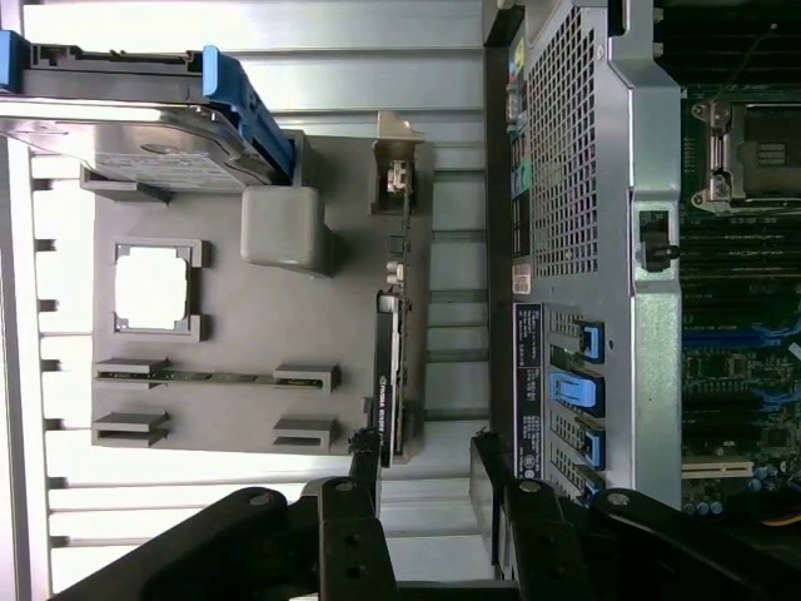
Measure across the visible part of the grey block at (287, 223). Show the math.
Actual size ≈ 3.0 cm
Edge pixels: (286, 268), (289, 187)
Size in pixels = √((289 - 286)² + (268 - 187)²) = 81 px
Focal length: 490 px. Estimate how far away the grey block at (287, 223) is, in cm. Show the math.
Distance from the camera = focal length · actual size / size in pixels = 490 · 3.0 / 81 = 18.1 cm
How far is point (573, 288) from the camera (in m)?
0.212
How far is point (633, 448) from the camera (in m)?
0.163
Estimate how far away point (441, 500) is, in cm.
33.4
